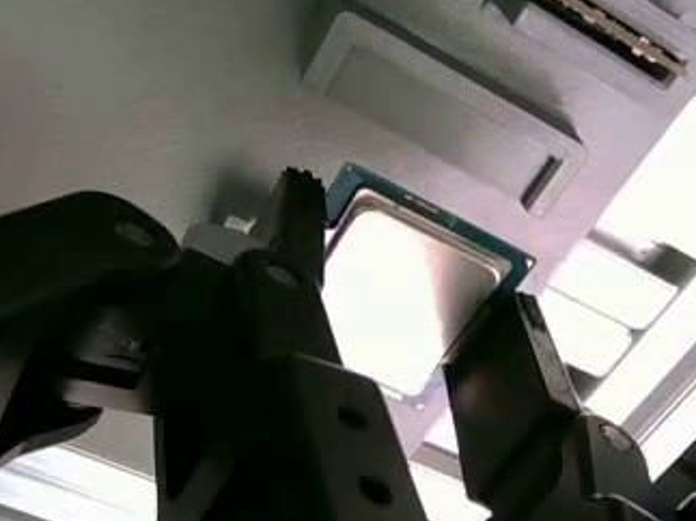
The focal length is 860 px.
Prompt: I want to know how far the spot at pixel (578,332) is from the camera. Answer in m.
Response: 0.219

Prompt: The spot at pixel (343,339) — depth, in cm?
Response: 15.0

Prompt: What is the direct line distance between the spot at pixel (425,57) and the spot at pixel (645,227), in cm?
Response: 7.5

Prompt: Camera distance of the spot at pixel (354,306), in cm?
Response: 14.7

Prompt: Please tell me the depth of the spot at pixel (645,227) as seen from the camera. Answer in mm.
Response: 205

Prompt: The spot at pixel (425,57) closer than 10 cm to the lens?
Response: no

